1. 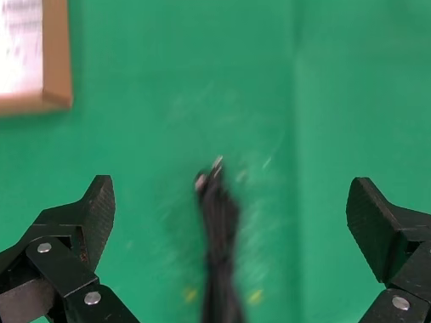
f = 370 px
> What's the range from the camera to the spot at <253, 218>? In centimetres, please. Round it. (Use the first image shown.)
35
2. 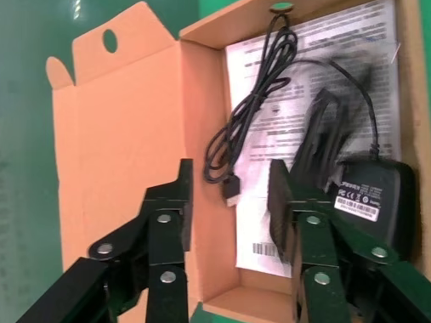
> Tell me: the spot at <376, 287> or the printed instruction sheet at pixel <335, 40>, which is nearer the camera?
spot at <376, 287>
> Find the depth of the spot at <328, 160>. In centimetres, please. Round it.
25
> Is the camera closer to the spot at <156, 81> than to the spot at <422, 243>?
no
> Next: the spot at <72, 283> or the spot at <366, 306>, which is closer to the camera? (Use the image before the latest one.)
spot at <72, 283>
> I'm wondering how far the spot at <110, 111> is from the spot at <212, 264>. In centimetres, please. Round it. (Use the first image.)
18
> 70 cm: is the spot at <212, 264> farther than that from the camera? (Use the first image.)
no
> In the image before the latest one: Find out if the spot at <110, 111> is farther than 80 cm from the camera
no
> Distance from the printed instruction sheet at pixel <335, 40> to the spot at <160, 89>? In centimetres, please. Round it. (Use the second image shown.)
15
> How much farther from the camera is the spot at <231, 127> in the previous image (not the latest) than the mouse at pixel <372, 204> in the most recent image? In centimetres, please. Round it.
14
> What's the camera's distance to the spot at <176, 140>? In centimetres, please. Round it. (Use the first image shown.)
36
